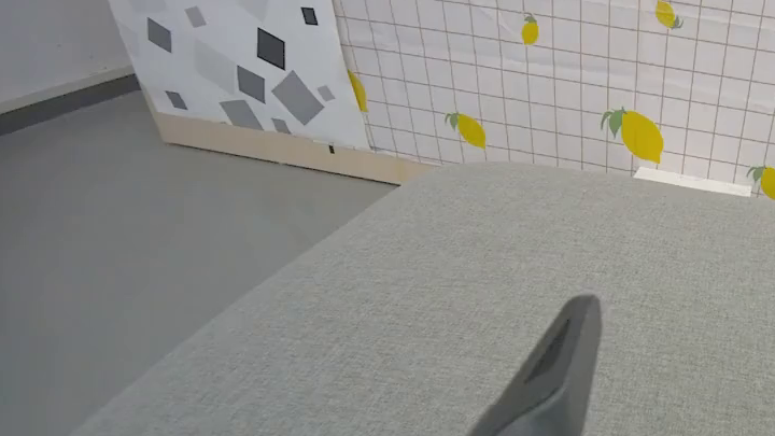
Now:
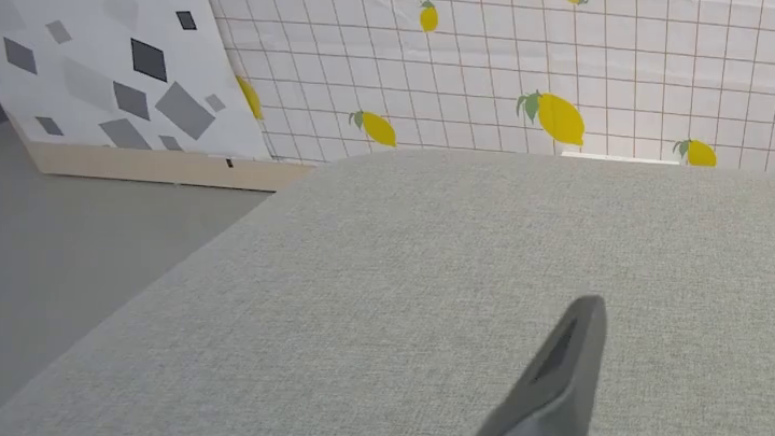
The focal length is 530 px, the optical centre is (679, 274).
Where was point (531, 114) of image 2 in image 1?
[614, 129]
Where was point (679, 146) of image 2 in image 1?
[753, 172]
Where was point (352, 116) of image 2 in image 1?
[448, 117]
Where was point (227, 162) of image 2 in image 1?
[329, 148]
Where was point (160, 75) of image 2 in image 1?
[280, 64]
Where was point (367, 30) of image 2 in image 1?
[471, 39]
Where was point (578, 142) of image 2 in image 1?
[656, 160]
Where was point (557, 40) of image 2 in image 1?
[647, 61]
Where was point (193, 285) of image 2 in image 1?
[321, 281]
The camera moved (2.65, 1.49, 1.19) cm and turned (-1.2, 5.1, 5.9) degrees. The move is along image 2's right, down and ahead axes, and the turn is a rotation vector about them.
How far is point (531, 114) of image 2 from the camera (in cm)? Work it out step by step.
Match in image 1: (614, 129)
Lens distortion: small
Without the rotation = (614, 129) rotated by (1.2, -5.1, -5.9) degrees = (549, 125)
Parallax in x = 549 - 531 = 18 px
Pixels from centre = 549 - 679 = -130 px
Depth = (focal length · move right - pixels from centre · move ahead) / parallax = (530 · 2.65 - (-130) · 1.19) / 18 = (1404.5 - (-154.7)) / 18 = 1559.2 / 18 = 86.6 cm
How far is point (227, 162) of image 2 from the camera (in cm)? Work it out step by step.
Match in image 1: (329, 148)
Lens distortion: too large to triangulate
Depth ≈ 91.7 cm
